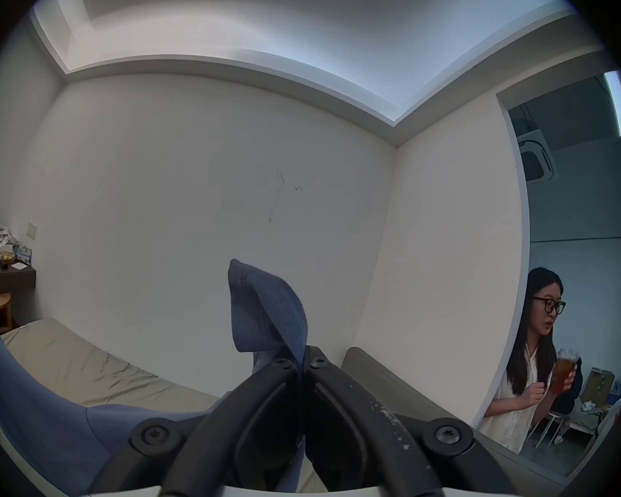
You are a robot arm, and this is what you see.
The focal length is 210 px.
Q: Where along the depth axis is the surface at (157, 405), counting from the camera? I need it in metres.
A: I'd estimate 0.609m.
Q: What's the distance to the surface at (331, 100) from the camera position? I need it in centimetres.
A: Maybe 108.1cm.
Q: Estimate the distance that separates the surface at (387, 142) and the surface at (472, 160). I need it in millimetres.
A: roughly 742mm
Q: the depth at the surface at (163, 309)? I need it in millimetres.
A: The camera is 859mm from the surface at (163, 309).
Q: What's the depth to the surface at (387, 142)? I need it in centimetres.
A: About 130.3cm.
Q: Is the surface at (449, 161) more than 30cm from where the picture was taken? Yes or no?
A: Yes.
